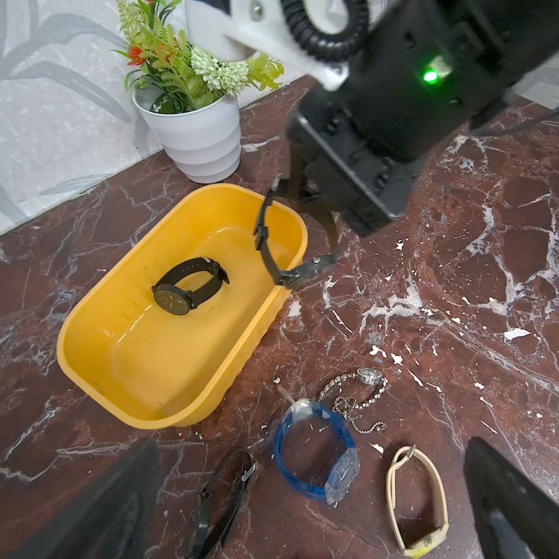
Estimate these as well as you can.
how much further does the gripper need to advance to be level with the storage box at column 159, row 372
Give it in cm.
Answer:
Roughly 18.8 cm.
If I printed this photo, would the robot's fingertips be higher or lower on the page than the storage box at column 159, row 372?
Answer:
The robot's fingertips are lower in the photo.
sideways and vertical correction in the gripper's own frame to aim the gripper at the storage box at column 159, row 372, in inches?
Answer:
Go 6.4 in to the left and 5.6 in down.
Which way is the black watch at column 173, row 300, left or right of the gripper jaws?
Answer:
Going by the photo, left.
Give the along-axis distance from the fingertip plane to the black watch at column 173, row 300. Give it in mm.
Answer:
230 mm forward.
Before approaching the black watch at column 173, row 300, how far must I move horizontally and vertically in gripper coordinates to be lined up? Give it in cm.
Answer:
To line the gripper up with the black watch at column 173, row 300 in its own frame, it should move 15.3 cm to the left and 8.6 cm down.
